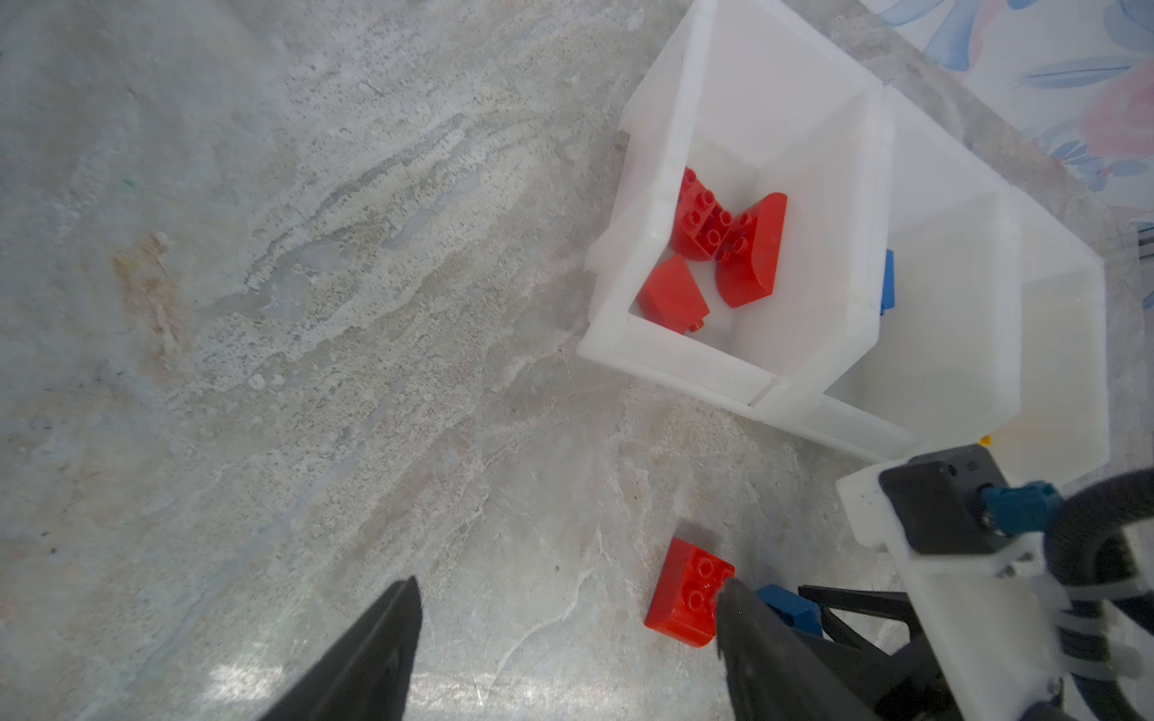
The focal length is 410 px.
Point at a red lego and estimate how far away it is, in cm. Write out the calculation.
Location: (695, 574)
Endpoints: (676, 638), (704, 552)
Size in pixels = √((704 - 676)² + (638 - 552)²) = 90 px
True size ≈ 4.5 cm
Depth = focal length × true size / size in pixels = 410 × 4.5 / 90 = 20.5 cm
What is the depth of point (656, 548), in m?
0.232
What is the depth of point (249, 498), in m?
0.169
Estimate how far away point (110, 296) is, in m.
0.161
